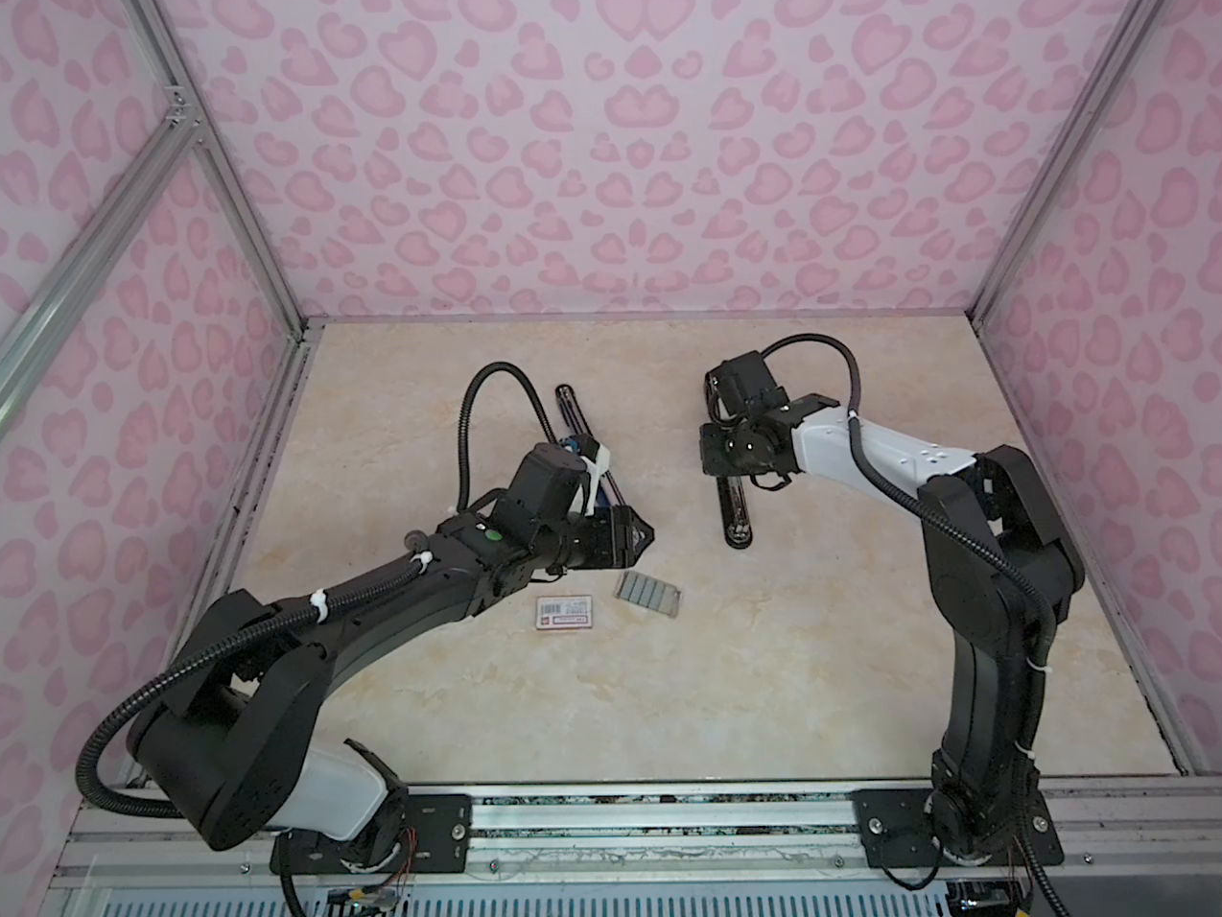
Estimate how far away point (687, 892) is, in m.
0.72
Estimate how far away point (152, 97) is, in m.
0.89
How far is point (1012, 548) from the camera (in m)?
0.54
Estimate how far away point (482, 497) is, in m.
0.69
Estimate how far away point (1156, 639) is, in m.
0.91
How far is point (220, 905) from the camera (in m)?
0.71
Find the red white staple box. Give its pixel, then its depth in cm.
(552, 612), 88.8 cm
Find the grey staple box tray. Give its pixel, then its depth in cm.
(648, 592), 91.8 cm
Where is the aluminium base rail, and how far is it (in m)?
(494, 849), 0.744 m
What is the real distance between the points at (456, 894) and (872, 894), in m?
0.42
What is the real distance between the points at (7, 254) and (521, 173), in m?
0.61
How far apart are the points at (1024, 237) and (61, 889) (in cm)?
146.3
